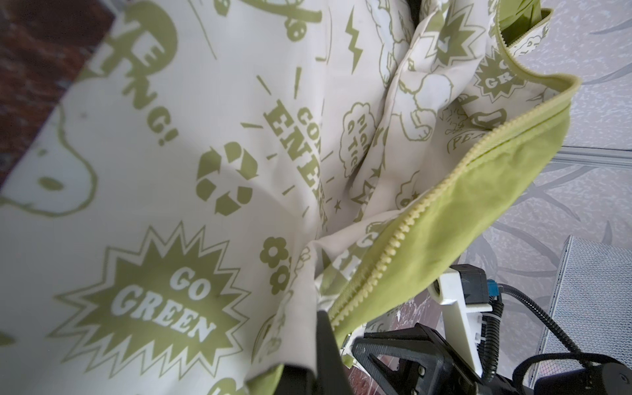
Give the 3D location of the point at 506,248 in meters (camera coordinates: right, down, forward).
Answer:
(0.592, 0.150, 0.684)

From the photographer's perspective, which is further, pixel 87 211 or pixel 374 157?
pixel 374 157

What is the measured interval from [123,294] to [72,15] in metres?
0.078

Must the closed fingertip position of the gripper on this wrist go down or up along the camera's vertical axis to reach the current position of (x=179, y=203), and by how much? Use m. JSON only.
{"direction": "up", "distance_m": 0.049}

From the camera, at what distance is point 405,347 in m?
0.218

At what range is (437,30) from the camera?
0.157 metres

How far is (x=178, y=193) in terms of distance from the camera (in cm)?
7.8

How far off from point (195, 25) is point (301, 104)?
0.046 metres

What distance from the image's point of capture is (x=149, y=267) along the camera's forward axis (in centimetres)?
7.5

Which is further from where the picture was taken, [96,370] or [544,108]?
[544,108]

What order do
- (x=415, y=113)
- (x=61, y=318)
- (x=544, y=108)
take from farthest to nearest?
(x=415, y=113), (x=544, y=108), (x=61, y=318)

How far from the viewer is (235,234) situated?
94 mm

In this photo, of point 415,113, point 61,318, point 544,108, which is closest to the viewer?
point 61,318

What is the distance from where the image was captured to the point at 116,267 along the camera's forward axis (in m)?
0.070

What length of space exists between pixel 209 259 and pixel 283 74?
0.254ft

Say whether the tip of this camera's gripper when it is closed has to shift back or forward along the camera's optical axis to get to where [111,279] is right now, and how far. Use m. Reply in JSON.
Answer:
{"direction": "back", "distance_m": 0.025}

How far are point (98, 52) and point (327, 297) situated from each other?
0.108 meters

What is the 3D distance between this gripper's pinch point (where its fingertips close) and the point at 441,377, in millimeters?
190

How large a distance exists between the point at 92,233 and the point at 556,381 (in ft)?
1.089

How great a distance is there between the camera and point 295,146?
10.4 centimetres

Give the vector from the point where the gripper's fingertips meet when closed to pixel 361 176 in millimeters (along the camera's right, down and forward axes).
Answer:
(35, -65, 70)

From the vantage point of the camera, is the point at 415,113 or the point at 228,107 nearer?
the point at 228,107

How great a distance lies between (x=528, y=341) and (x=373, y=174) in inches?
30.37

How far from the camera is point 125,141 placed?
6.8cm

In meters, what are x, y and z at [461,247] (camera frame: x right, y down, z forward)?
(0.078, 0.025, 0.117)

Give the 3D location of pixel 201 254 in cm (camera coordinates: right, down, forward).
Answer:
(-4.4, 2.1, 8.6)

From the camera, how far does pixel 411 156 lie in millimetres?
158
